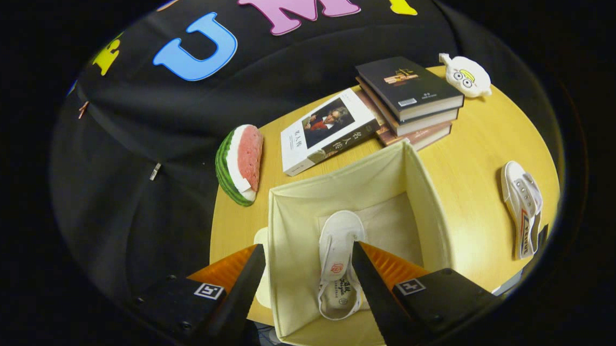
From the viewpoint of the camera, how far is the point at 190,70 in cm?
44.0

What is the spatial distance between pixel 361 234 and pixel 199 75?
0.768 metres

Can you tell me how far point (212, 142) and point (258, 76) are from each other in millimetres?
413

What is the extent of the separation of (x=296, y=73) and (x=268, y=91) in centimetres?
13.6

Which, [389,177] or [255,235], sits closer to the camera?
[389,177]

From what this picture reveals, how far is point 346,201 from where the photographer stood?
0.289 metres

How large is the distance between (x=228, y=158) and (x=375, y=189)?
0.394 m

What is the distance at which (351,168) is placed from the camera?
0.213m

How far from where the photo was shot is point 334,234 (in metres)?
0.302

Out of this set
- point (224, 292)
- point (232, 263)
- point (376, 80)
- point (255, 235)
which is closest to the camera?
point (224, 292)

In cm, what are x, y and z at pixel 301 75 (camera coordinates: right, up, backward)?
(-2.4, 42.4, -57.2)

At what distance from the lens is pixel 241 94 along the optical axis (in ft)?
1.952

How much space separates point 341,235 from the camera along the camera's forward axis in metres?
0.294

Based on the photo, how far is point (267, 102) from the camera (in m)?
0.649

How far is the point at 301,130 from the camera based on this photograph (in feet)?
1.560

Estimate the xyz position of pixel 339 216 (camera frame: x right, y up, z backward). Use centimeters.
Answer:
(5.8, -9.3, -31.3)

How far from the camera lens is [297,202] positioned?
0.909 feet

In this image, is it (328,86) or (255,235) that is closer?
(255,235)

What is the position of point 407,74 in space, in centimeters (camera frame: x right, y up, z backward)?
(23.1, 26.6, -30.2)

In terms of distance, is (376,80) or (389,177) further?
(376,80)

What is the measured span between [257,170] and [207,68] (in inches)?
19.33

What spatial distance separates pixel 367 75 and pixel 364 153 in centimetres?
22.9

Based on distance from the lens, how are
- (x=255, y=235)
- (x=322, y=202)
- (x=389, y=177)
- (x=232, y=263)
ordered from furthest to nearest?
1. (x=255, y=235)
2. (x=322, y=202)
3. (x=389, y=177)
4. (x=232, y=263)
